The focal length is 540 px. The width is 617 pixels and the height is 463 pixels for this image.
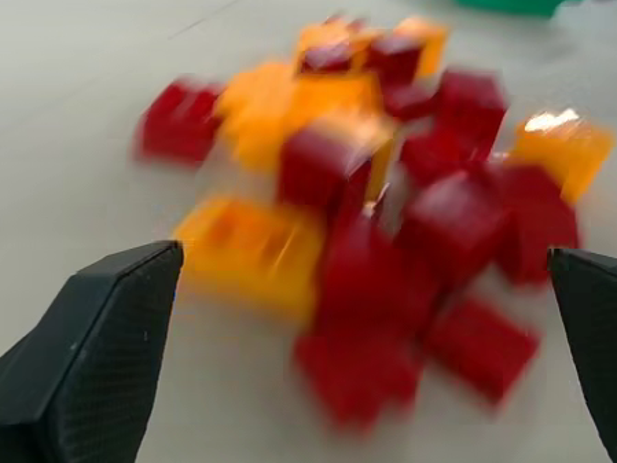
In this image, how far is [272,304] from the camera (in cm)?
18.4

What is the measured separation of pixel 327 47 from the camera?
0.281 metres

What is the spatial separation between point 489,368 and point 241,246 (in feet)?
0.299

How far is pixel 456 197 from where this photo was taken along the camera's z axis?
20.2 cm

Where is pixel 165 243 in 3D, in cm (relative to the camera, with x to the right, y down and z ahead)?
(-2.5, 0.2, 9.8)

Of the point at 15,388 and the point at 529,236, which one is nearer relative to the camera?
the point at 15,388

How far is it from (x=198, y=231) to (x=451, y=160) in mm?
121

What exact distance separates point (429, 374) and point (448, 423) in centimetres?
1.9

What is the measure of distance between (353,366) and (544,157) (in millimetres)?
149

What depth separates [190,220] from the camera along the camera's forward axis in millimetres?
197

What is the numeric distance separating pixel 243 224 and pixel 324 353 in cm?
5.6

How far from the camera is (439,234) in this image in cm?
18.7

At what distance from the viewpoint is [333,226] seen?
0.197m

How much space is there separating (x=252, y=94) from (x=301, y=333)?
0.397 feet

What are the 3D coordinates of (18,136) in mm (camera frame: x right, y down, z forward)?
(-139, -46, 262)

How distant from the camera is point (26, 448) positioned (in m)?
0.058

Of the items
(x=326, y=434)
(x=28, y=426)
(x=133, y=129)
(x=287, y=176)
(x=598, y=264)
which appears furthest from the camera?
(x=133, y=129)

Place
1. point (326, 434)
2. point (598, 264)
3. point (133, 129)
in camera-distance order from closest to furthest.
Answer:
point (598, 264), point (326, 434), point (133, 129)

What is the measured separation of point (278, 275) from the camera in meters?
0.181

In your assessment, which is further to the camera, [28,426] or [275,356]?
[275,356]

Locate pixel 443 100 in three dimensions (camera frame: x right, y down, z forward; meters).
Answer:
(0.069, -0.067, 0.275)

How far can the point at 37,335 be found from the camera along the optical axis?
6.6 centimetres

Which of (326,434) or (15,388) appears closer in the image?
(15,388)
